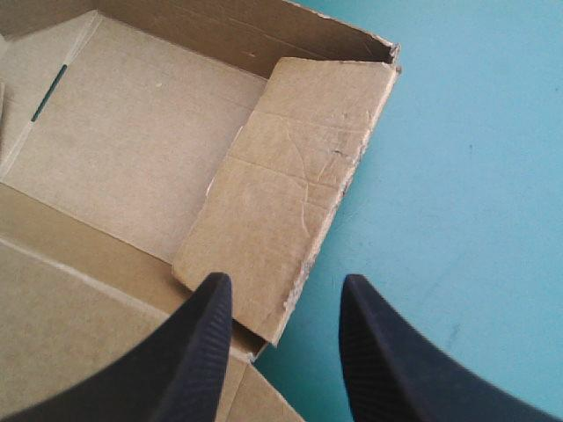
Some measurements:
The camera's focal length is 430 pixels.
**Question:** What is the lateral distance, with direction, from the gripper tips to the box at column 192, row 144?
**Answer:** Should be 7.7 cm to the left.

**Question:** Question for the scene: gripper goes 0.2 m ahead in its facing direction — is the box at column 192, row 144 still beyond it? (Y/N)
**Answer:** Y

